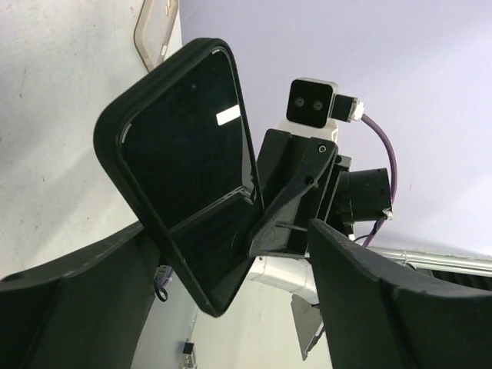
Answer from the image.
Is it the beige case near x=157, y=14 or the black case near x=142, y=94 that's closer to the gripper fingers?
In the comparison of the beige case near x=157, y=14 and the black case near x=142, y=94, the gripper's nearest is the black case.
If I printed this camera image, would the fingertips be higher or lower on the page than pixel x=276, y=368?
In the camera image, the fingertips appear higher than pixel x=276, y=368.
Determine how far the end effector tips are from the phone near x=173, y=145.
The phone near x=173, y=145 is located 5.3cm from the end effector's fingertips.
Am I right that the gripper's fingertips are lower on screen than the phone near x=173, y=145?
Yes.
